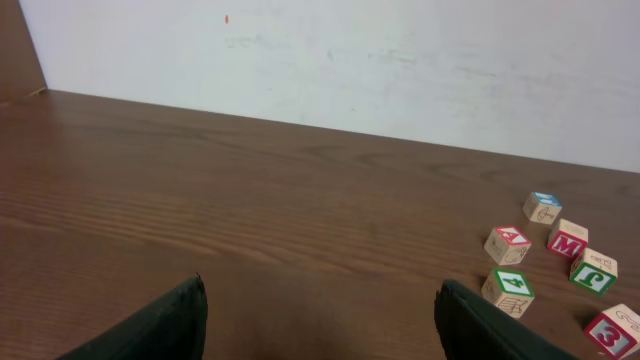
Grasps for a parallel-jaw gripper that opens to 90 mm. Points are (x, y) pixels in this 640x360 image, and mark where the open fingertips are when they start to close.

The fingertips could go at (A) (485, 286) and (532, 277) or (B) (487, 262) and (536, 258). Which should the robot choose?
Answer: B

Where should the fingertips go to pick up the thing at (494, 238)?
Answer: [[482, 228], [534, 276]]

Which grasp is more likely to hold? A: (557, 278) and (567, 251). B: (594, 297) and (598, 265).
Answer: B

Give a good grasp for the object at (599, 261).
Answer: [[559, 262], [616, 289]]

